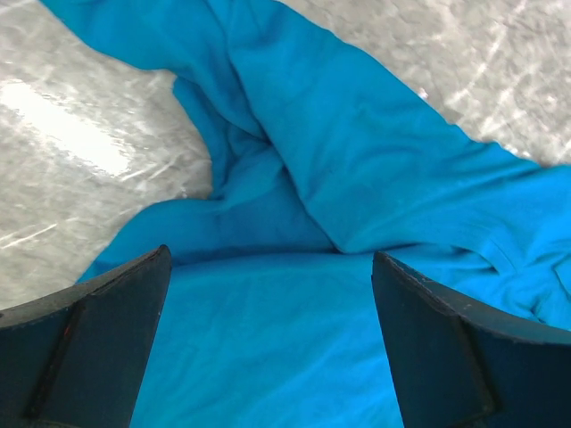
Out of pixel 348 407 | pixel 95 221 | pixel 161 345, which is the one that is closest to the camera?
pixel 95 221

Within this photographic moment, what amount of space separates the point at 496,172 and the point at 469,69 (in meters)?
0.09

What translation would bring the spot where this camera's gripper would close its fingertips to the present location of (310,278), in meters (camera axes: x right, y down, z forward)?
(0.026, 0.032, 0.128)

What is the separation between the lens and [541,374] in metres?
0.05

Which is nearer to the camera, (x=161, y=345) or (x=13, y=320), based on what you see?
(x=13, y=320)

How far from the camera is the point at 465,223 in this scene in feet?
0.97

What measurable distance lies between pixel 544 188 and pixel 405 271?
0.26 metres

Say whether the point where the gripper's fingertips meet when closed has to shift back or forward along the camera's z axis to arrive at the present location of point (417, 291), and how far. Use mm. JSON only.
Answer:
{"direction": "back", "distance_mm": 51}

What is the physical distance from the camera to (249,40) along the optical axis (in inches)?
7.88

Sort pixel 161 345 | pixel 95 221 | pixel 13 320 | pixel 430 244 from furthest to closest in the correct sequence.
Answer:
1. pixel 430 244
2. pixel 161 345
3. pixel 95 221
4. pixel 13 320

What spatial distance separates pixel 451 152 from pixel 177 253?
21.8cm

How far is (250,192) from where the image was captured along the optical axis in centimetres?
23.7

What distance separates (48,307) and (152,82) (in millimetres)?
153

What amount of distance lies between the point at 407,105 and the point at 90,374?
235mm

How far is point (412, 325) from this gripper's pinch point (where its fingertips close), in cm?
6.6

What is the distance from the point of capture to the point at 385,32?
0.22m

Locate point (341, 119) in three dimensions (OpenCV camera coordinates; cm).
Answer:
(3.8, -6.4, 23.1)

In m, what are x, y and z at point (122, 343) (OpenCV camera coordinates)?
(-0.050, 0.039, 0.107)

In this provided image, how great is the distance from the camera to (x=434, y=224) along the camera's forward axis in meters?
0.29

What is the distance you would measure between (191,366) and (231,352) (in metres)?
0.03

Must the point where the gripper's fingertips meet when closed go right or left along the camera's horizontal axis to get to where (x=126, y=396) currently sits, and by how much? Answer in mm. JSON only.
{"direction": "left", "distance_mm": 44}

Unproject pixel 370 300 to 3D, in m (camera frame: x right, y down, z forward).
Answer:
(0.074, 0.072, 0.299)

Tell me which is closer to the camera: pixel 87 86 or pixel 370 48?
pixel 87 86

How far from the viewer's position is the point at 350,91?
0.23m

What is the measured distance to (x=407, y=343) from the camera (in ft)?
0.35

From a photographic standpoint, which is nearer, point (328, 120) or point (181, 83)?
point (181, 83)

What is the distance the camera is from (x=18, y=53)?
179 mm
